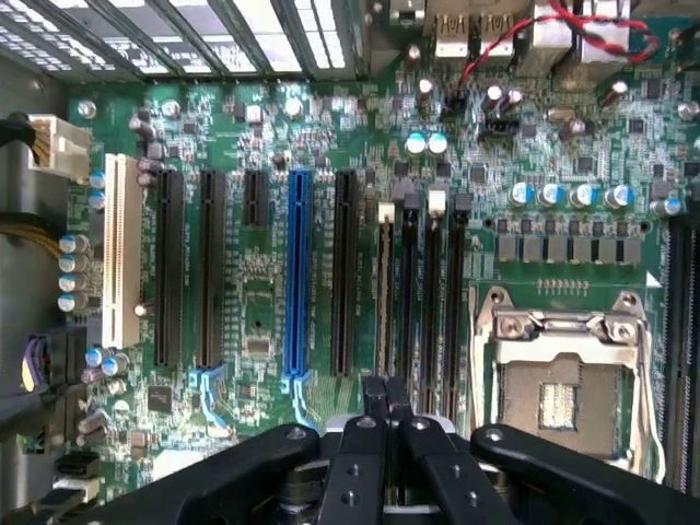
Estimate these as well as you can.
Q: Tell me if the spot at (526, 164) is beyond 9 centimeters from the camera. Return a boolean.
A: true
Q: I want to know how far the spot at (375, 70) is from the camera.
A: 19.5 centimeters
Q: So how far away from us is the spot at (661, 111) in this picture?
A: 18.2 centimeters
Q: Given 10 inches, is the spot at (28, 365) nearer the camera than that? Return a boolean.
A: true
